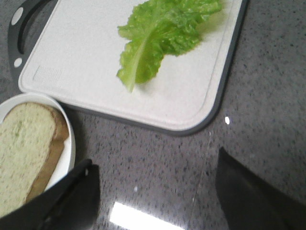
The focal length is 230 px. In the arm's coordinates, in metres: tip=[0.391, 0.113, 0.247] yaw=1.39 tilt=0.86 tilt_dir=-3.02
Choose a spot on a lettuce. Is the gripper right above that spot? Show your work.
Lettuce: pixel (162, 33)
Where the gripper would land: (201, 198)
Error right in the picture ≈ -0.022 m
Error up in the picture ≈ 0.186 m
Picture right, in the arm's axes = (cos(yaw), sin(yaw)) = (cos(1.39), sin(1.39)) = (0.180, 0.984)
Picture up, in the arm's axes = (-sin(yaw), cos(yaw)) = (-0.984, 0.180)
Move = error right × picture right + error up × picture up = -0.022 × (0.180, 0.984) + 0.186 × (-0.984, 0.180) = (-0.187, 0.012) m
Goal = tip + move = (0.391, 0.113) + (-0.187, 0.012) = (0.204, 0.125) m
Length of the move = √((-0.187)² + 0.012²) = 0.187 m
Lined up (within 0.02 m)? 0.187 ≥ 0.02, so no
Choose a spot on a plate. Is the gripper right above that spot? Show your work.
Plate: pixel (28, 97)
Where the gripper would land: (201, 198)
Error right in the picture ≈ -0.217 m
Error up in the picture ≈ 0.135 m
Picture right, in the arm's axes = (cos(yaw), sin(yaw)) = (cos(1.39), sin(1.39)) = (0.180, 0.984)
Picture up, in the arm's axes = (-sin(yaw), cos(yaw)) = (-0.984, 0.180)
Move = error right × picture right + error up × picture up = -0.217 × (0.180, 0.984) + 0.135 × (-0.984, 0.180) = (-0.172, -0.189) m
Goal = tip + move = (0.391, 0.113) + (-0.172, -0.189) = (0.219, -0.076) m
Length of the move = √((-0.172)² + (-0.189)²) = 0.256 m
Lined up (within 0.02 m)? 0.256 ≥ 0.02, so no
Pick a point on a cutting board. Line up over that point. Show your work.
Cutting board: pixel (81, 62)
Where the gripper would land: (201, 198)
Error right in the picture ≈ -0.149 m
Error up in the picture ≈ 0.187 m
Picture right, in the arm's axes = (cos(yaw), sin(yaw)) = (cos(1.39), sin(1.39)) = (0.180, 0.984)
Picture up, in the arm's axes = (-sin(yaw), cos(yaw)) = (-0.984, 0.180)
Move = error right × picture right + error up × picture up = -0.149 × (0.180, 0.984) + 0.187 × (-0.984, 0.180) = (-0.211, -0.113) m
Goal = tip + move = (0.391, 0.113) + (-0.211, -0.113) = (0.180, 0.000) m
Length of the move = √((-0.211)² + (-0.113)²) = 0.239 m
Lined up before moving (within 0.02 m)? 0.239 ≥ 0.02, so no
